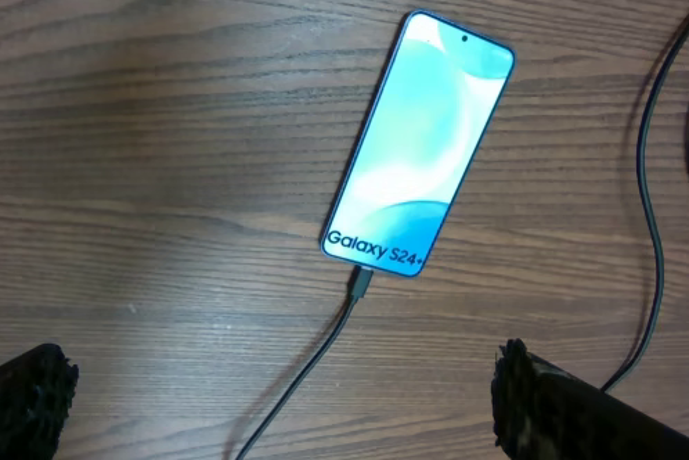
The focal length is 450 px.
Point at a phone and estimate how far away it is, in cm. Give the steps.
Pixel: (448, 69)
Opposite edges: (370, 266), (464, 29)
Apparent size = sqrt((464 - 370)**2 + (266 - 29)**2) = 255 px
Physical size ~ 16.0 cm
Depth = focal length * physical size / apparent size = 450 * 16.0 / 255 = 28.2 cm
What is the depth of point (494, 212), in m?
0.319
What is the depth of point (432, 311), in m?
0.337
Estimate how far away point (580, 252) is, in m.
0.340
